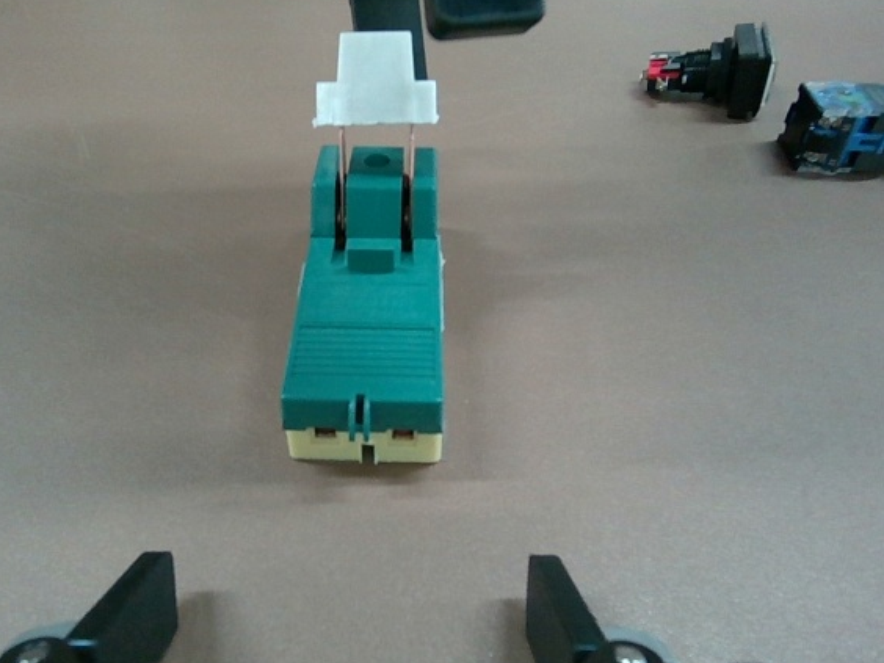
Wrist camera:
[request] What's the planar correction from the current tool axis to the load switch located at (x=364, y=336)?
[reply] Right by 0.3 centimetres / up by 6.9 centimetres.
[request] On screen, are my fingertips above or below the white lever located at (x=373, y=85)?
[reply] Below.
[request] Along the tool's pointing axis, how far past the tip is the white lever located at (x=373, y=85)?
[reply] 5.1 centimetres.
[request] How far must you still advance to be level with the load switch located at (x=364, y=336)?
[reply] 1.4 centimetres.
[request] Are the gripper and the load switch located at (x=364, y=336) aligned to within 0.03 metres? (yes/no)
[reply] No.
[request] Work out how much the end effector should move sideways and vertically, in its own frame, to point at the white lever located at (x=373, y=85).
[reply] Right by 0.5 centimetres / up by 15.1 centimetres.
